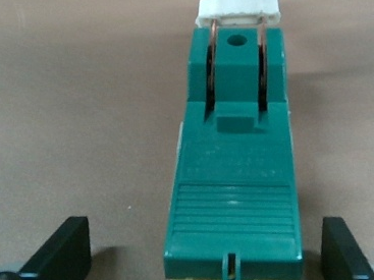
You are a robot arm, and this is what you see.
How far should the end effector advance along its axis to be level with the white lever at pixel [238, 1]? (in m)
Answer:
Around 0.035m to go.
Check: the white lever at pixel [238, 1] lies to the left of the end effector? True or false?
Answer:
false
